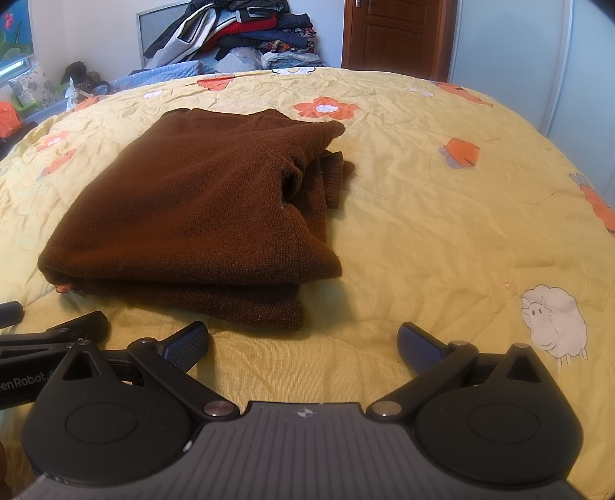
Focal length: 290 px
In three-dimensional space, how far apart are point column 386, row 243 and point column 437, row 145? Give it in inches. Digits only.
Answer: 7.9
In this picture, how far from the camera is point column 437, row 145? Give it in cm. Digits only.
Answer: 30.5
